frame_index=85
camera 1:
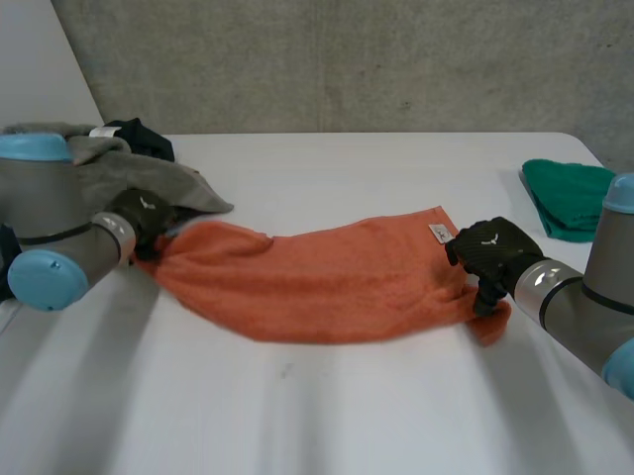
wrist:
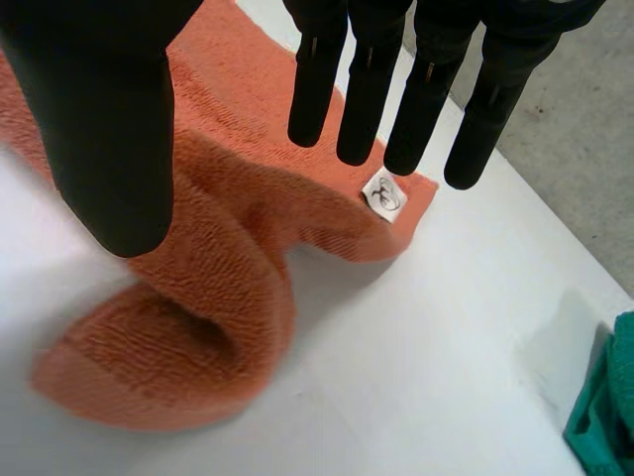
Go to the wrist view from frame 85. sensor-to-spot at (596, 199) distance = 54.2 cm
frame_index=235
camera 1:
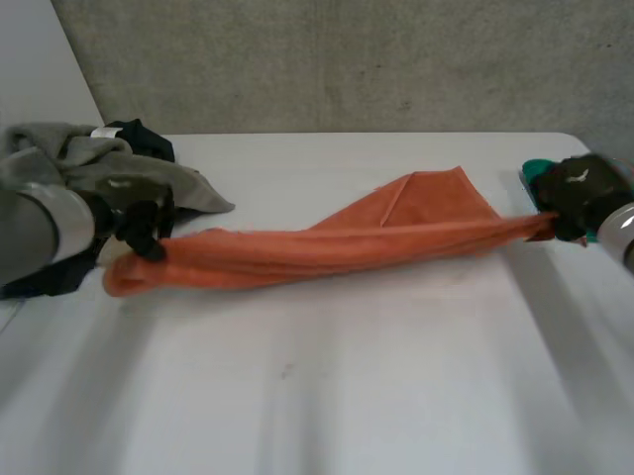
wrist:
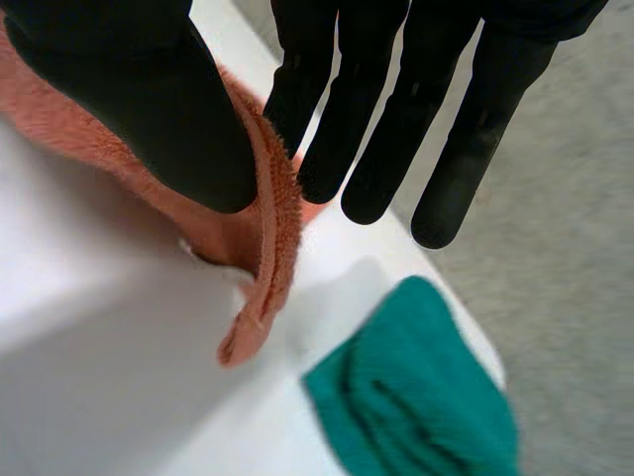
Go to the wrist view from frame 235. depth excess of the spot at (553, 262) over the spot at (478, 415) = 29.8 cm
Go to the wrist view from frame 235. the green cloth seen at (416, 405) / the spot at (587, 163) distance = 43.0 cm
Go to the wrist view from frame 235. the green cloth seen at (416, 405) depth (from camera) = 21.5 cm
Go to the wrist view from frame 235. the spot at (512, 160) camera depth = 51.9 cm
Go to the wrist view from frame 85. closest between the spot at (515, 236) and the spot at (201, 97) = the spot at (201, 97)
